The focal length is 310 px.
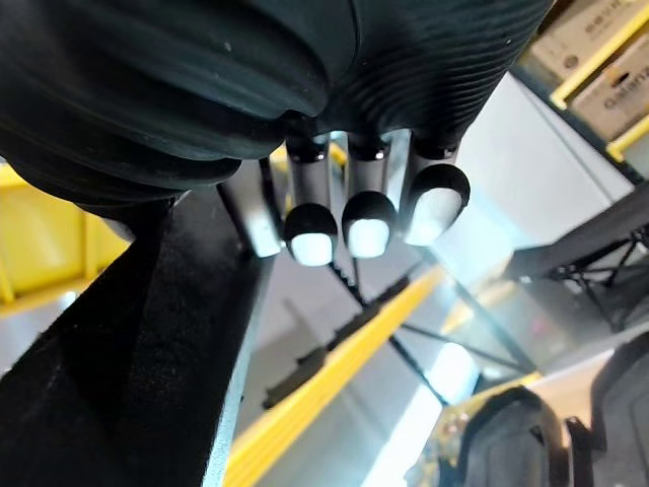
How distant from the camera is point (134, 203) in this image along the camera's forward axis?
80 millimetres

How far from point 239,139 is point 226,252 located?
5.5 cm

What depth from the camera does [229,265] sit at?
10.8 cm

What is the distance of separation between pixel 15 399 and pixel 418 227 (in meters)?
0.121

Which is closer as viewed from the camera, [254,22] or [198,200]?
[254,22]

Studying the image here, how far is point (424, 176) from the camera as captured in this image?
0.102 m

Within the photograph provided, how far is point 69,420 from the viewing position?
2.72 inches

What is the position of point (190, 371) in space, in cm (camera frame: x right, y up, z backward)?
(-3.8, -3.4, -9.1)

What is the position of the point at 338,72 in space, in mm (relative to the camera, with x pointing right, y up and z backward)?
(4, 38, -63)

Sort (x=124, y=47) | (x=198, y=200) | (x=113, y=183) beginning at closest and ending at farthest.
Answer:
1. (x=124, y=47)
2. (x=113, y=183)
3. (x=198, y=200)

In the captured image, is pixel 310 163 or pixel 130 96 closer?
pixel 130 96

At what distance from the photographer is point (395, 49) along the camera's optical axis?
6.2cm

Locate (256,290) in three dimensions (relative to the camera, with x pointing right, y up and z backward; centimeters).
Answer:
(-2.3, -1.2, -11.1)

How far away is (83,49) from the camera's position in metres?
0.040

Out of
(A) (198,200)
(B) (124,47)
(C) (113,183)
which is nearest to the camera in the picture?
(B) (124,47)

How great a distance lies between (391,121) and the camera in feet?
0.283

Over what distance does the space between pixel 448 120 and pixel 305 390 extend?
0.705 metres

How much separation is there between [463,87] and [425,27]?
0.077 ft

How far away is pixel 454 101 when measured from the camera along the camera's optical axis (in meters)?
0.079

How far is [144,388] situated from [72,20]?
0.262 ft

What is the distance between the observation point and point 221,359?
0.099 metres

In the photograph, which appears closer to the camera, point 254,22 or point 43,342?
point 254,22
